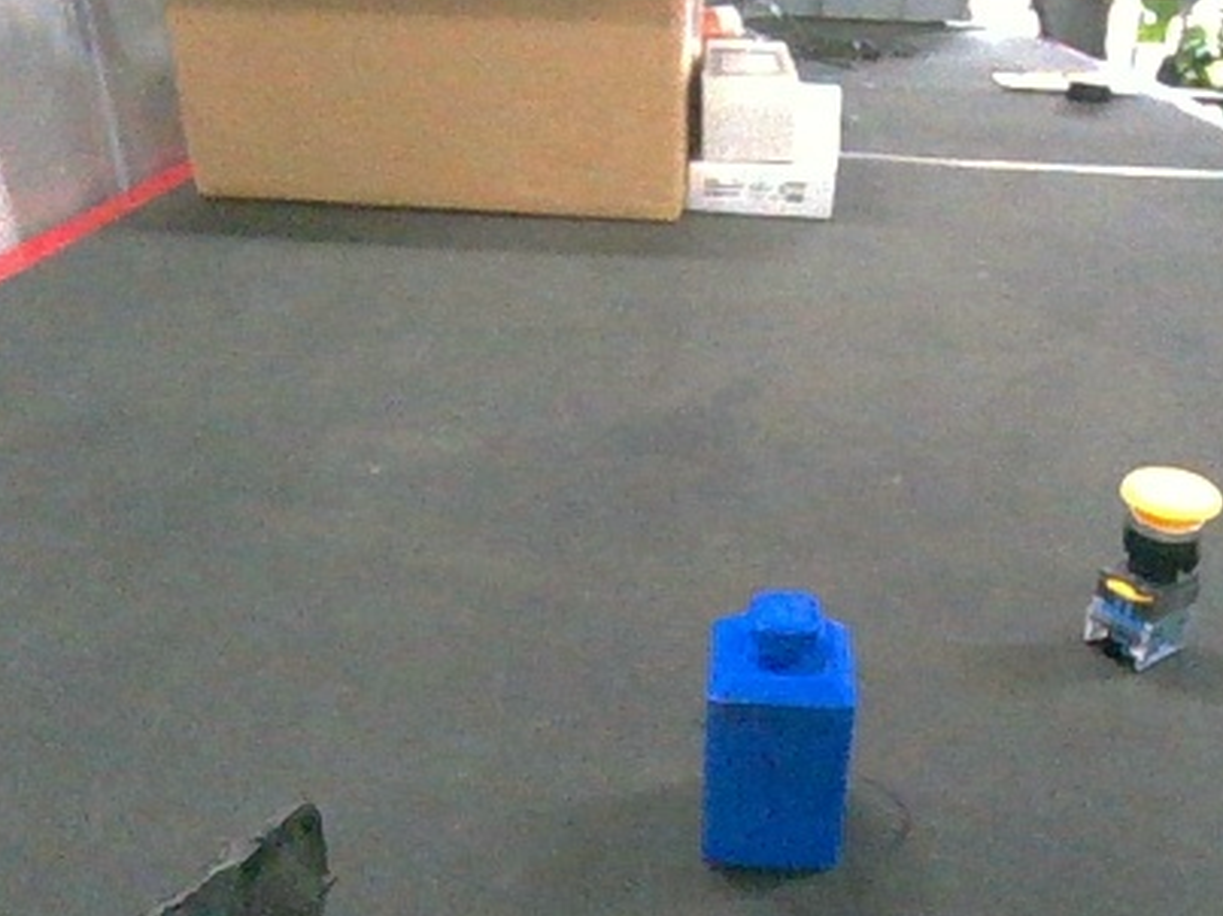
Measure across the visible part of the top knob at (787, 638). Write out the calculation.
Actual size ≈ 2.4 cm
Edge pixels: (787, 592), (787, 668)
Size in pixels = 668 − 592 = 76 px
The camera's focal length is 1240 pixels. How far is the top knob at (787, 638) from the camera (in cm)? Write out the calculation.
Depth = focal length × actual size ÷ size in pixels = 1240 × 2.4 ÷ 76 = 39.2 cm
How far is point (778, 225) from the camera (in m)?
1.167
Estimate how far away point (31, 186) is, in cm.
105.6
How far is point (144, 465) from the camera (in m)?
0.676
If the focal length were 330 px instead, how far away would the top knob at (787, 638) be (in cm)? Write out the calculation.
Depth = focal length × actual size ÷ size in pixels = 330 × 2.4 ÷ 76 = 10.4 cm
